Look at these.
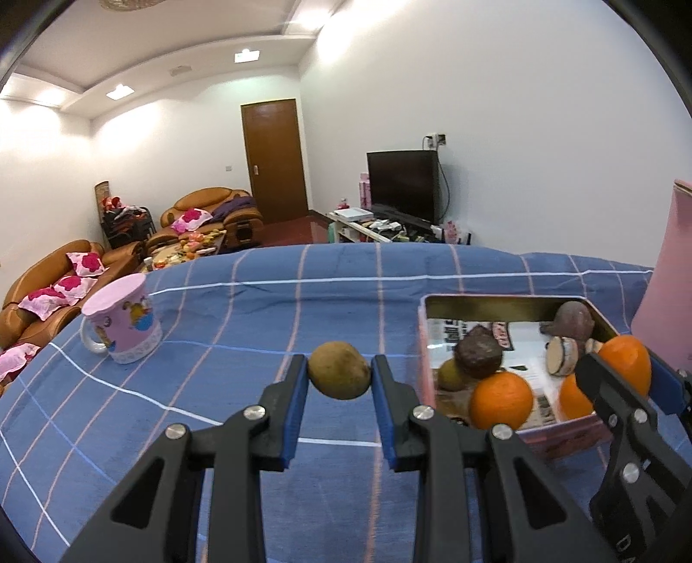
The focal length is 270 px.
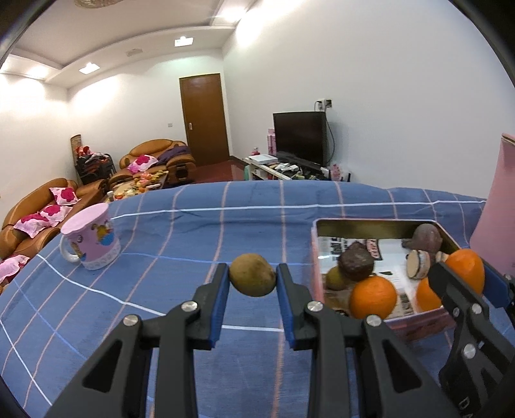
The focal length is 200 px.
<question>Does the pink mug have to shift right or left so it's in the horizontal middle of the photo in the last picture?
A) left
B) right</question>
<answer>B</answer>
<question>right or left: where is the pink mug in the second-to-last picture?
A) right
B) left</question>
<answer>B</answer>
